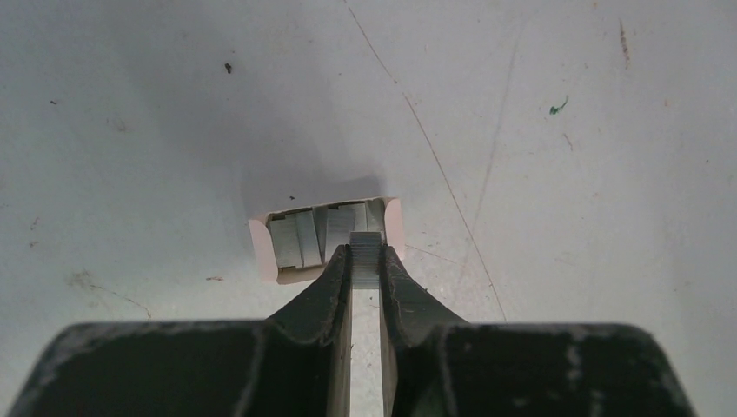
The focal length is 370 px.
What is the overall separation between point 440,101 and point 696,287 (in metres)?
0.191

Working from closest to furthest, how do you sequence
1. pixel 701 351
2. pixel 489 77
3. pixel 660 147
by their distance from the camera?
pixel 489 77 < pixel 660 147 < pixel 701 351

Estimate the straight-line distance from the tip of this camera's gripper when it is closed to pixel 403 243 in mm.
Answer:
26

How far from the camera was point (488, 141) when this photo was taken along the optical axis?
184 millimetres

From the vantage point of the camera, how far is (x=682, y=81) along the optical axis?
195mm

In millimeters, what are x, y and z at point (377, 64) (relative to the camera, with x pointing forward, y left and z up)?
(170, -3, 66)

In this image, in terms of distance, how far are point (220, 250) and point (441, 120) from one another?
4.75 inches

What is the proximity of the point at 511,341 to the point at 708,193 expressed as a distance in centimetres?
25.2

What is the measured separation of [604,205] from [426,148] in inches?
4.12

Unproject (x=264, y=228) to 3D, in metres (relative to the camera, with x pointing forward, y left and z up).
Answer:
(0.157, 0.044, -0.008)

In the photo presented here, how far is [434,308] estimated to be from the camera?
3.34 inches

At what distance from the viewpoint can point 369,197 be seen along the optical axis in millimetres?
178

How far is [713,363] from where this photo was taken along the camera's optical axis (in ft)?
0.753

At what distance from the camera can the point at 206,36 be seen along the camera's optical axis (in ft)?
0.515

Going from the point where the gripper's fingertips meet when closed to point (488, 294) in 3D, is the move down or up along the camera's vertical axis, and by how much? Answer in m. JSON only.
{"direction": "down", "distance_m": 0.027}

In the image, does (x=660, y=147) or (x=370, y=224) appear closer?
(x=370, y=224)

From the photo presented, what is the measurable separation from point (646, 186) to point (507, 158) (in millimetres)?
84

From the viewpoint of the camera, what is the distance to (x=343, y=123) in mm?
172

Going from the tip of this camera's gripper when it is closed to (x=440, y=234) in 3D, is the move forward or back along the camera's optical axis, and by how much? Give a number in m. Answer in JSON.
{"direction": "forward", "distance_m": 0.038}

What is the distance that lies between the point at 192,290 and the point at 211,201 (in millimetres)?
43

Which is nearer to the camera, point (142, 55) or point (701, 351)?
point (142, 55)

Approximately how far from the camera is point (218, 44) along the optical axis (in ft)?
0.519

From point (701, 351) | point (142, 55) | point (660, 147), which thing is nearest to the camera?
point (142, 55)

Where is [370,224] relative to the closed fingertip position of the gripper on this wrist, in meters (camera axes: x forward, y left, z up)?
(0.022, -0.002, 0.011)

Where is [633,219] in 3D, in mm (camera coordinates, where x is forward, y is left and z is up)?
(204, -145, -5)

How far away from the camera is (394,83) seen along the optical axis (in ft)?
0.565

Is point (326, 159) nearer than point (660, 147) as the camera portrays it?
Yes
